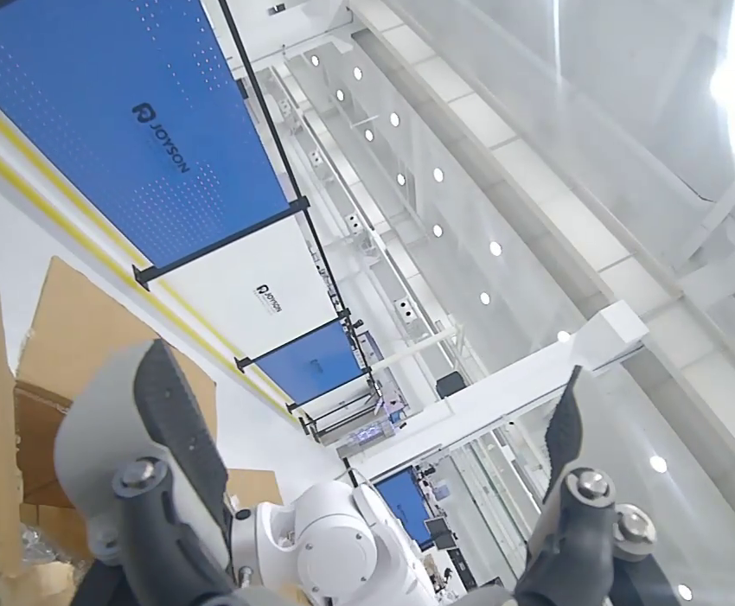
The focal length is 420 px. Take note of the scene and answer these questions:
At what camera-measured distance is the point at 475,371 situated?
22.970 feet

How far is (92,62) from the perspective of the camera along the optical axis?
1742 millimetres

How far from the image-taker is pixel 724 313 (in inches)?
171.79

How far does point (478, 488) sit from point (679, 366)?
3.529 metres

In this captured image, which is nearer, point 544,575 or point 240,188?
point 544,575

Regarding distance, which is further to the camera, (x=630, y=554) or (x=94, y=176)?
(x=94, y=176)

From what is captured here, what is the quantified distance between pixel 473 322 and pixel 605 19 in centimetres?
438.7

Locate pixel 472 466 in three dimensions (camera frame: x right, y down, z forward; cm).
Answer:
(177.7, 274.0, 666.7)

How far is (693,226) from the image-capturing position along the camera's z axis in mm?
4303

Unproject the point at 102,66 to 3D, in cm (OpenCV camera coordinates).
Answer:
(-109.3, -97.6, 176.5)

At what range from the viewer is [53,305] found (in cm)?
34.5

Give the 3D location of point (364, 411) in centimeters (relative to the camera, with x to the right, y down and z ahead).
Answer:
(-3.1, 148.5, 553.8)

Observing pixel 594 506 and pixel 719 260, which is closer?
pixel 594 506

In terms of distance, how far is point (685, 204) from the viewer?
4.308 m

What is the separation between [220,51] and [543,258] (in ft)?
16.899

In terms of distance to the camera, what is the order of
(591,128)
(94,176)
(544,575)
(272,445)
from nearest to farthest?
(544,575), (94,176), (272,445), (591,128)

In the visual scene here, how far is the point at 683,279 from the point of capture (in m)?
4.632

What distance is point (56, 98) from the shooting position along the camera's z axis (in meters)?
1.785

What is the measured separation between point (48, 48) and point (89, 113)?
0.275 metres

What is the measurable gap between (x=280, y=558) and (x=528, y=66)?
642.1 centimetres

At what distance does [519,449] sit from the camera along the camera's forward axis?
6.473m

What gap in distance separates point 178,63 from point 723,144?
14.828 feet

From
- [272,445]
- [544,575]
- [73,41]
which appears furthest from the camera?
[272,445]
